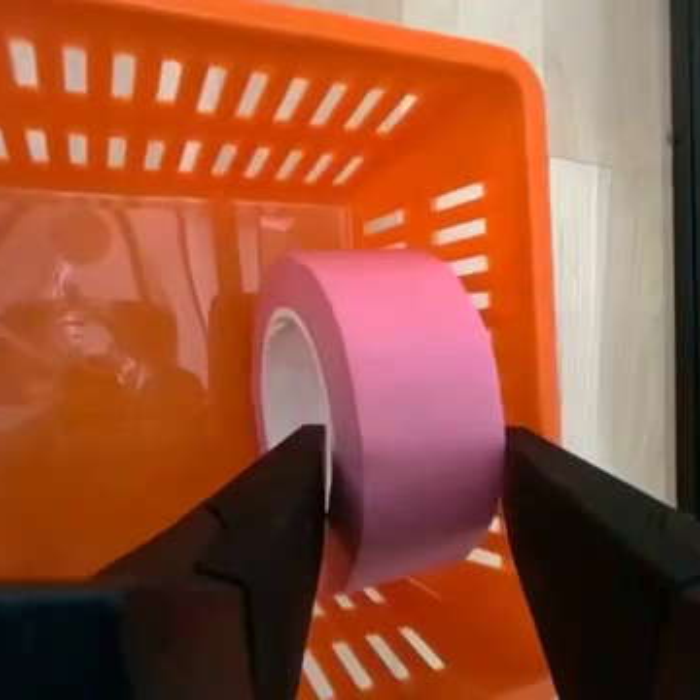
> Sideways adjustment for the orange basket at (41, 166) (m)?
0.071 metres left.
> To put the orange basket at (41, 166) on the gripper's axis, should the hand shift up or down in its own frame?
Up.
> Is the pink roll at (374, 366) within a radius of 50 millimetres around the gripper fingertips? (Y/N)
Y.
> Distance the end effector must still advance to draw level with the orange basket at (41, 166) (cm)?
2.8 centimetres.
